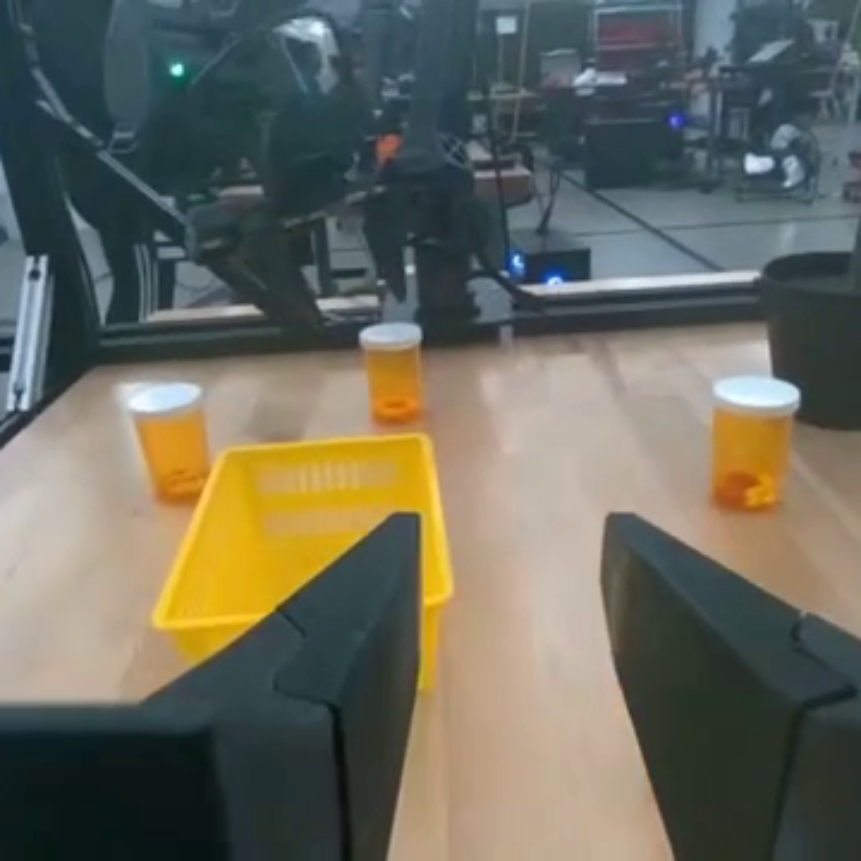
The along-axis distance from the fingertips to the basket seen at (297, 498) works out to 279 mm.
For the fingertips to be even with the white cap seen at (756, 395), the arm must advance 309 mm.
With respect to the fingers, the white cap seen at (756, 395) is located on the right.
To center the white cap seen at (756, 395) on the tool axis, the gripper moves 159 mm right and 74 mm down.
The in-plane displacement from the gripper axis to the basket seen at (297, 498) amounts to 90 mm left and 122 mm down.
